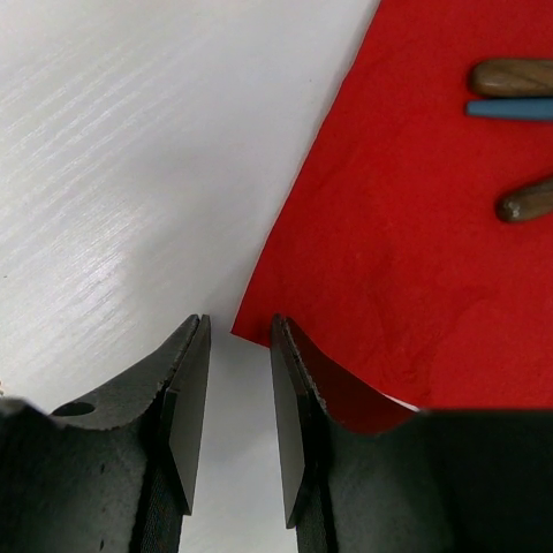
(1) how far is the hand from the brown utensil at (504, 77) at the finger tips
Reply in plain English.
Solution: It's 5 in.
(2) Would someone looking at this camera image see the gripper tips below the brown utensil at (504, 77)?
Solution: Yes.
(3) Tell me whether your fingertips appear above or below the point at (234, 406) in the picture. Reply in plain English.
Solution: In the picture, the fingertips are above the point at (234, 406).
